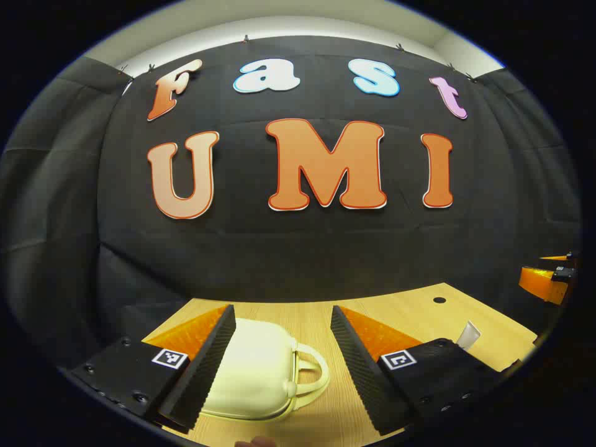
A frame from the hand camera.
<question>distance camera the pale wood-grain counter at (421, 310)</question>
<answer>47.0 cm</answer>
<question>Find the distance between point (154, 278) and the camera.</question>
<answer>62.2 cm</answer>
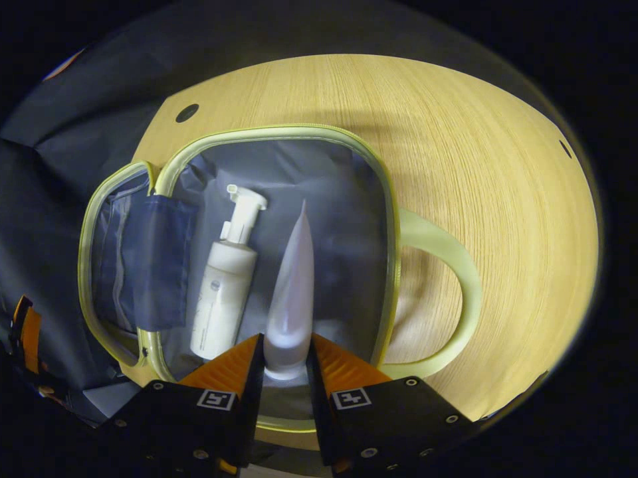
<question>distance camera the white tube at (293, 285)</question>
<answer>11.2 cm</answer>
<question>Find the distance between the white pump bottle at (225, 292) and the camera.</question>
<answer>17.2 cm</answer>
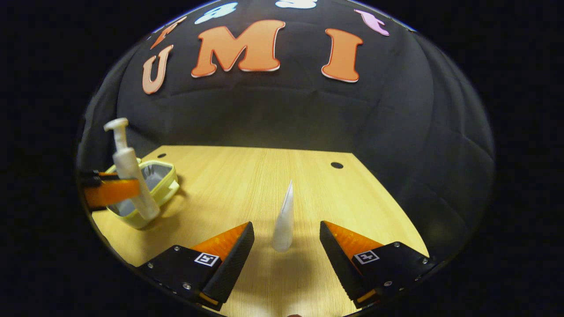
<question>distance camera the wooden table at (246, 176)</question>
<answer>43.7 cm</answer>
<question>Find the distance between the open case at (165, 182) and the camera.</question>
<answer>28.0 cm</answer>
